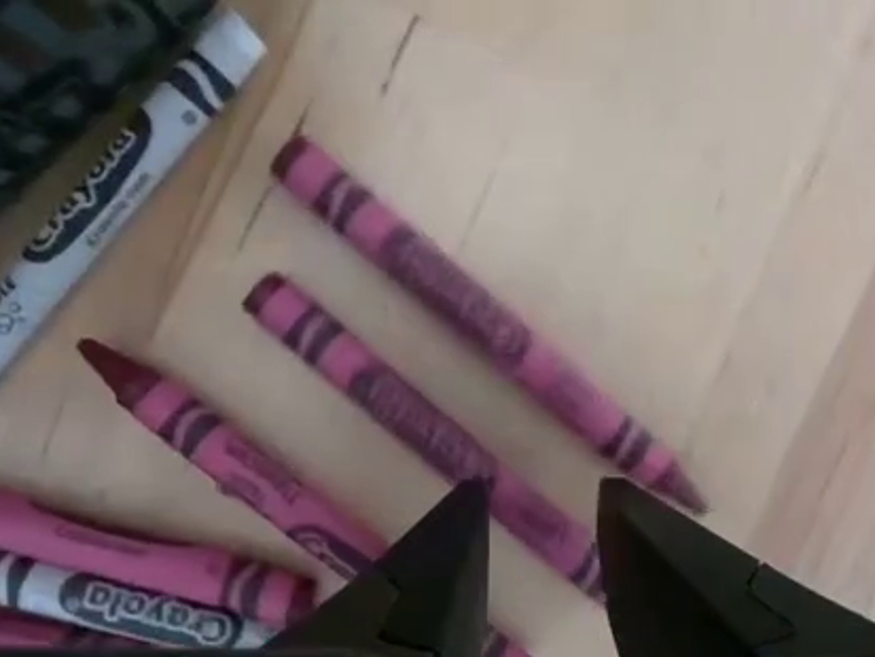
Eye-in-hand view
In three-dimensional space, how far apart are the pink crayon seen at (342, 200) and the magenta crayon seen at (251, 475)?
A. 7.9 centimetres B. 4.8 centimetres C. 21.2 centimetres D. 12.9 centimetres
B
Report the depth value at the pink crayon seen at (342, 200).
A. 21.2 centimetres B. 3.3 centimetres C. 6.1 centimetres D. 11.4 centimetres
D
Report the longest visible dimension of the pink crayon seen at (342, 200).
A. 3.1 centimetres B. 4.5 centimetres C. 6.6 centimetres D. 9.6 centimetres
D
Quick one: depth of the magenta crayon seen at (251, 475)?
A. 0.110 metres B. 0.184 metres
A
